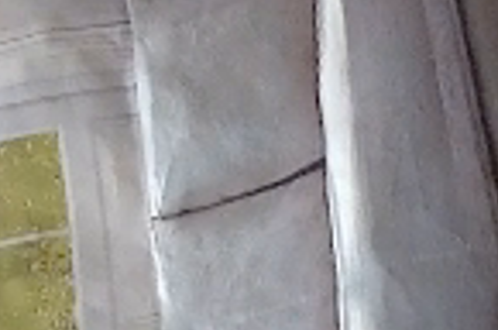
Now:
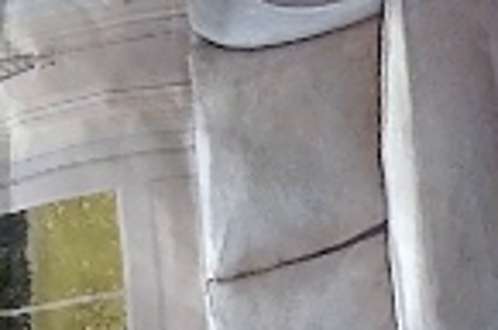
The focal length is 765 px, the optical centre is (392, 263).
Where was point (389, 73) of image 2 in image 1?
[325, 13]
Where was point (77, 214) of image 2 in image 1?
[19, 154]
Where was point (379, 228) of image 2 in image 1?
[317, 164]
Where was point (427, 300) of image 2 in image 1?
[363, 231]
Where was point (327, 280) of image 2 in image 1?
[268, 214]
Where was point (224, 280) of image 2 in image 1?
[168, 217]
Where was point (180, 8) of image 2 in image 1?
out of view
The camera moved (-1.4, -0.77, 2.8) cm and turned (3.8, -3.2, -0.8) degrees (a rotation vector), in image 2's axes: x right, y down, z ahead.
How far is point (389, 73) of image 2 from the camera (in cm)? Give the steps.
Match in image 1: (325, 13)
Lens distortion: small, but non-square pixels can throw off triangulation
Depth ≈ 56.1 cm
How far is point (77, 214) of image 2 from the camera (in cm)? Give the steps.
Match in image 1: (19, 154)
Lens distortion: small, but non-square pixels can throw off triangulation
Depth ≈ 58.8 cm
